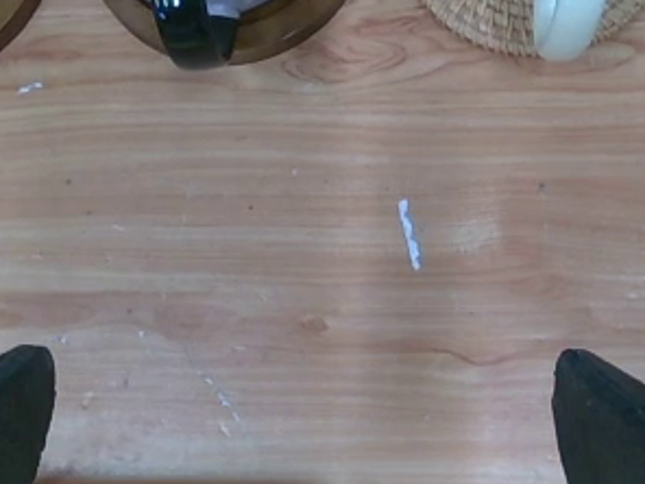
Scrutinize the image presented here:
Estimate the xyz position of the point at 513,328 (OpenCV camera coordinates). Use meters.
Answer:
(0.068, 0.031, 0.299)

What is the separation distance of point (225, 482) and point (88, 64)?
166 mm

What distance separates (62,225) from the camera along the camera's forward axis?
32.0 cm

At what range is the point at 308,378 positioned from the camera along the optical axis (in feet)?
0.993

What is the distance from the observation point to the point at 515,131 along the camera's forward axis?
31.0 cm

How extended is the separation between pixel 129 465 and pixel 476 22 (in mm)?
204

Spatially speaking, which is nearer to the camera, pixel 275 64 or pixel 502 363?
pixel 502 363

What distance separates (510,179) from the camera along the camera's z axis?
30.7 cm

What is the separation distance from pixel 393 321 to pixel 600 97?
112 millimetres

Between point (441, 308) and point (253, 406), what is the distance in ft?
0.248

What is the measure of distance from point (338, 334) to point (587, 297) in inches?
3.51

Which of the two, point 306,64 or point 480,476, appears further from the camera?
point 306,64

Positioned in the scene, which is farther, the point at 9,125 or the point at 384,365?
the point at 9,125

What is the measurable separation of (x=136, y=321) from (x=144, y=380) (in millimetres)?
22

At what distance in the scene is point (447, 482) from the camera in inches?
11.53

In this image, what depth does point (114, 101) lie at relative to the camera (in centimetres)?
32.5

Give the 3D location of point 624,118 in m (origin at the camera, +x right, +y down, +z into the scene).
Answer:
(0.110, -0.045, 0.307)

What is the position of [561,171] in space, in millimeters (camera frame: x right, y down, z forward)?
(87, -26, 306)

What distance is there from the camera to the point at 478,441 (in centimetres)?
29.4

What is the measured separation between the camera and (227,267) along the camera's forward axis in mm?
312

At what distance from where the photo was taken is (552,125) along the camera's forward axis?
309 mm
